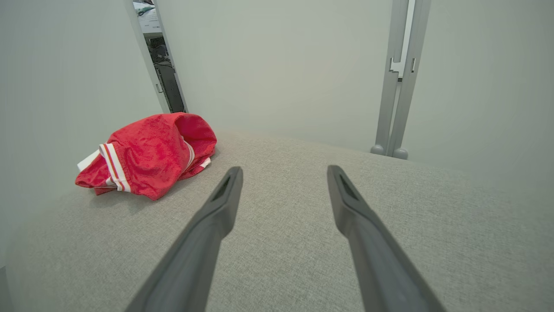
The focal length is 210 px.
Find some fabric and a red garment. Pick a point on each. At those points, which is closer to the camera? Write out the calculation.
Fabric: at (470, 228), depth ≈ 23.0 cm
Red garment: at (156, 152), depth ≈ 34.2 cm
Comparison: 23.0 < 34.2
Answer: fabric
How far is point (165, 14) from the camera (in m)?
0.913
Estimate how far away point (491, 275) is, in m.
0.183
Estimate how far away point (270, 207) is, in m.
0.290
